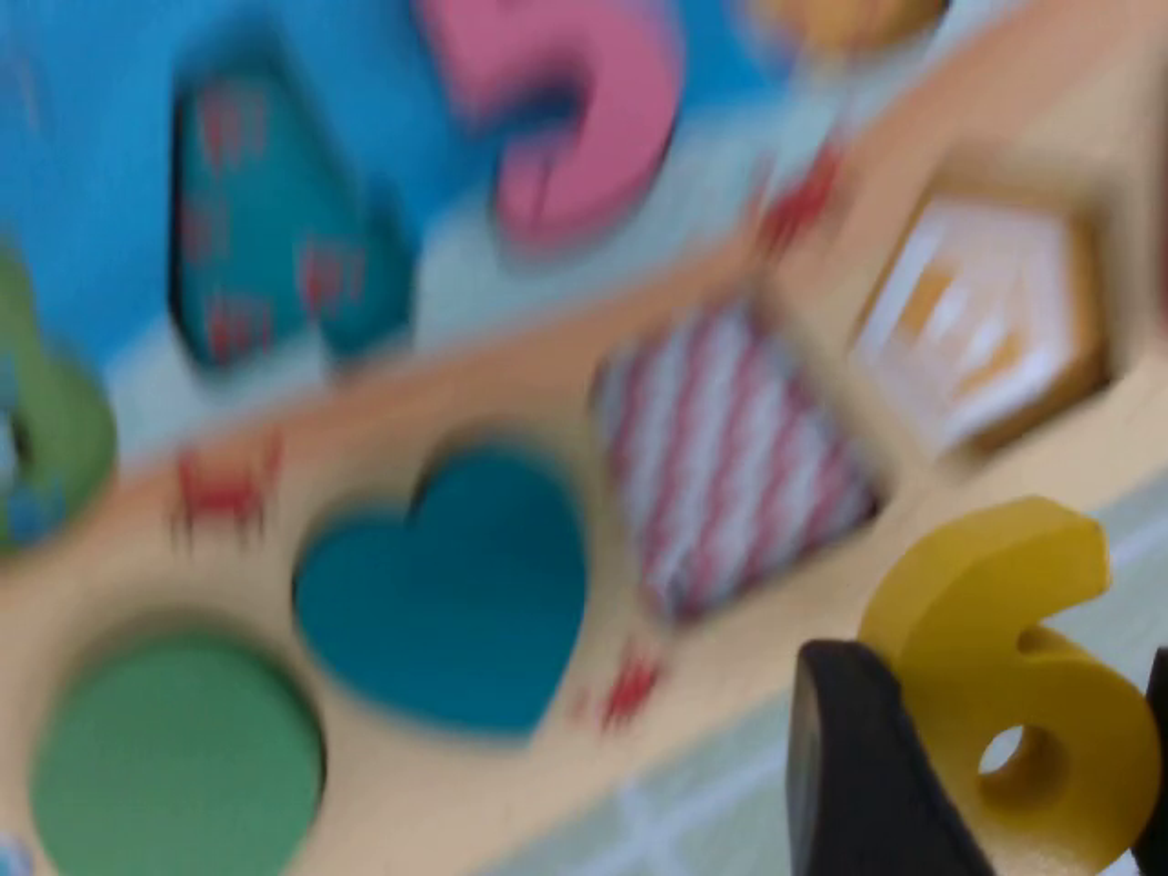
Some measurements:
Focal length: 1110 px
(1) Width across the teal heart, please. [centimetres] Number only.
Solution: 4.1
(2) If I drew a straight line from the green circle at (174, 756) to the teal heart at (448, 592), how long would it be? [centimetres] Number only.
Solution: 4.3
